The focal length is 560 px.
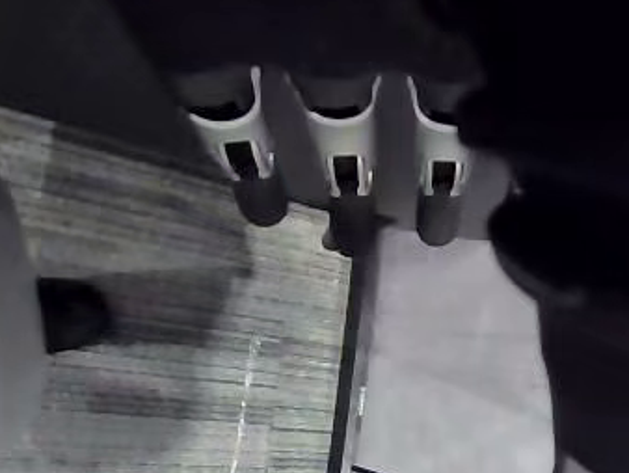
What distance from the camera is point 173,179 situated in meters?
0.587

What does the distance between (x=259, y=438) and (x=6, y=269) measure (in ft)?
1.316

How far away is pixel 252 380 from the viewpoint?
1.878 feet

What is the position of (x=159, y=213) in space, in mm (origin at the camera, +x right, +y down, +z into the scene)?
(-143, -18, 577)

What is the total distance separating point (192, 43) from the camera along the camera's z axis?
91mm

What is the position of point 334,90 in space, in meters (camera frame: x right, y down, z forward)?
(0.005, -0.030, 0.124)

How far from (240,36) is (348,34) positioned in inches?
0.72

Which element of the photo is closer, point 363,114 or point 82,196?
point 363,114

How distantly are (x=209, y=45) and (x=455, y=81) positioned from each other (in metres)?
0.037

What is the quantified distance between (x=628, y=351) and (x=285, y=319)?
54.1 centimetres

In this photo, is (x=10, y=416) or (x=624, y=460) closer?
(x=624, y=460)

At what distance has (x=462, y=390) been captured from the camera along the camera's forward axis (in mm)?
463

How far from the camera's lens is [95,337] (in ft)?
1.764

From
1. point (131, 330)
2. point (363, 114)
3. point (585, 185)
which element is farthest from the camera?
point (131, 330)

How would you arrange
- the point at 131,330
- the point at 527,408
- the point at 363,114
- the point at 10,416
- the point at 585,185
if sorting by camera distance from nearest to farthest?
the point at 585,185 → the point at 363,114 → the point at 10,416 → the point at 527,408 → the point at 131,330

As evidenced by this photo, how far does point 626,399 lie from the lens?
0.067 metres

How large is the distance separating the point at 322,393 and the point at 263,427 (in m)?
0.070

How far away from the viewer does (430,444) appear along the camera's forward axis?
48.8cm

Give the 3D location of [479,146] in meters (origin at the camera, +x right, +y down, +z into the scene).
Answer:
(0.021, -0.012, 0.073)

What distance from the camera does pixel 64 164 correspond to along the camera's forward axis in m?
0.559

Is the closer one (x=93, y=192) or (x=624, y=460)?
(x=624, y=460)

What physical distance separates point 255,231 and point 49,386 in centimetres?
23.0

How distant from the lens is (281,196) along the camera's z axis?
7.05 inches
